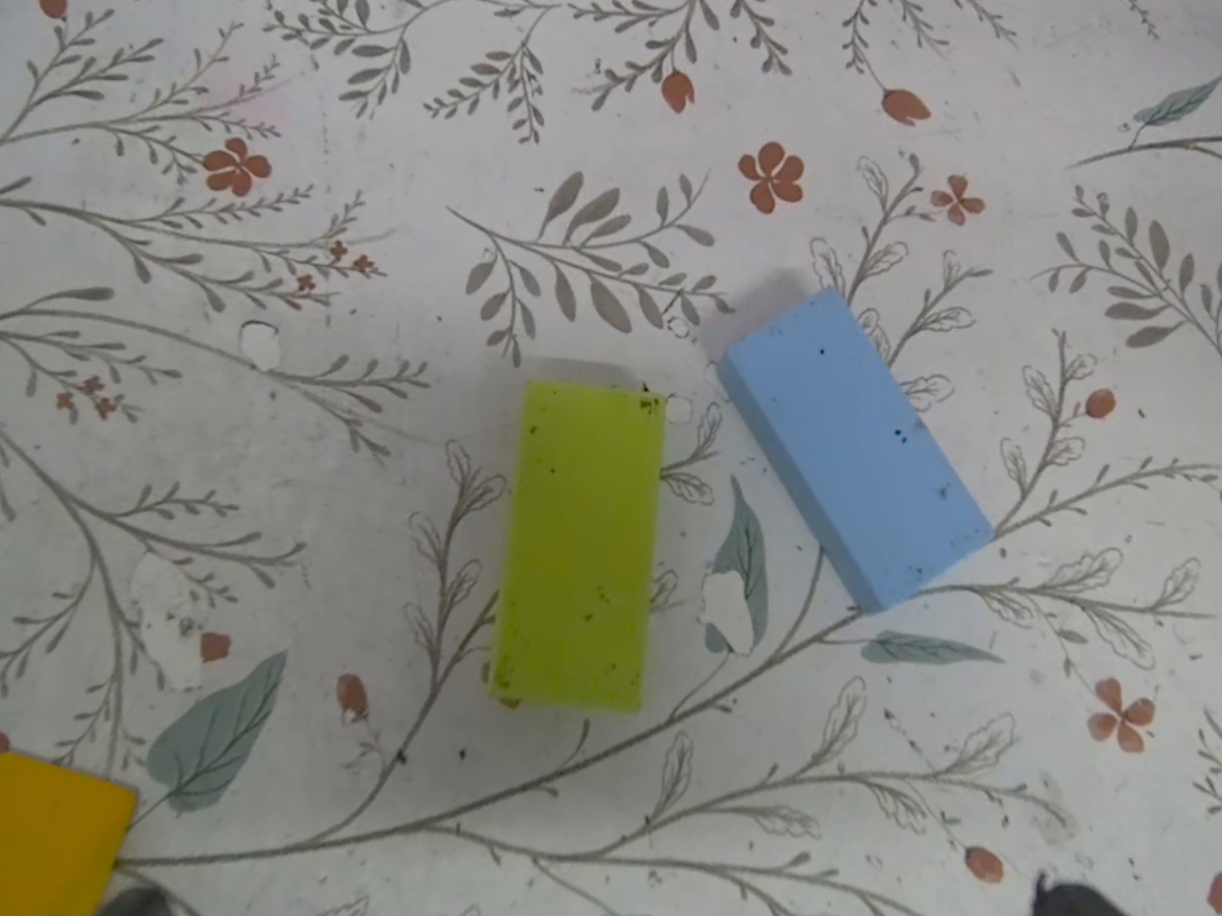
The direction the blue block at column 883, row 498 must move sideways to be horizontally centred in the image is left.
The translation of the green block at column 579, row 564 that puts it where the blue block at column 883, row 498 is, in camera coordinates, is 6.2 centimetres to the right, 1.2 centimetres up and 0.6 centimetres forward.
